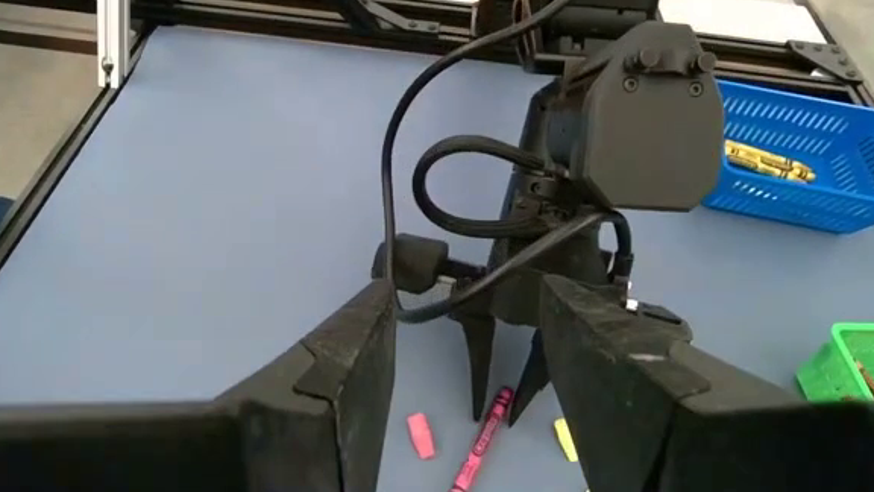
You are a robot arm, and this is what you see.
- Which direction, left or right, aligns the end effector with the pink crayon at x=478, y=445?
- Should be right.
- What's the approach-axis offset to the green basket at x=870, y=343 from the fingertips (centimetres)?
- 17.5 cm along the approach axis.
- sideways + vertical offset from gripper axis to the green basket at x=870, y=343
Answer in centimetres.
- Shift 28.2 cm right and 12.9 cm down.
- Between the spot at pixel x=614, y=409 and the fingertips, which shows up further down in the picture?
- The spot at pixel x=614, y=409 is further down in the picture.
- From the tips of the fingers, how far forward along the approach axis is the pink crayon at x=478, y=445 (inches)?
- 5.5 in forward.
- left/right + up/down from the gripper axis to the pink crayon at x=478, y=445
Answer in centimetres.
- You'd move 2.6 cm right and 17.8 cm down.
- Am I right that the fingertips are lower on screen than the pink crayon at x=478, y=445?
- No.
